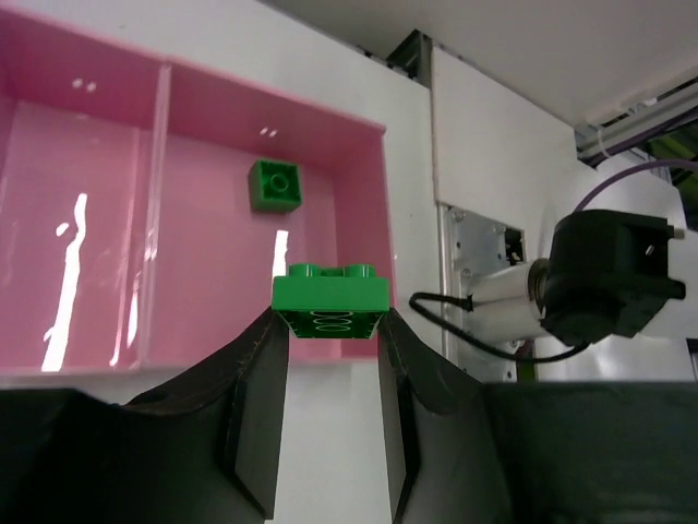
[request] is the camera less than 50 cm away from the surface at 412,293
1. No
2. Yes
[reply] 2
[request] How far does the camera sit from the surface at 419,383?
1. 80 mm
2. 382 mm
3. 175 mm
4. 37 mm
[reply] 1
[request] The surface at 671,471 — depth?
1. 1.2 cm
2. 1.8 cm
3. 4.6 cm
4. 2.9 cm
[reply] 4
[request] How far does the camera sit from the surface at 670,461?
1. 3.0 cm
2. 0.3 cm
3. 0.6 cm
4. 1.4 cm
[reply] 1
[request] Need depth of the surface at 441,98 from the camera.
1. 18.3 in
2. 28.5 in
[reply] 1
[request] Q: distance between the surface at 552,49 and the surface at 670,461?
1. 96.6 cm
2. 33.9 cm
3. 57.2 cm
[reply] 3
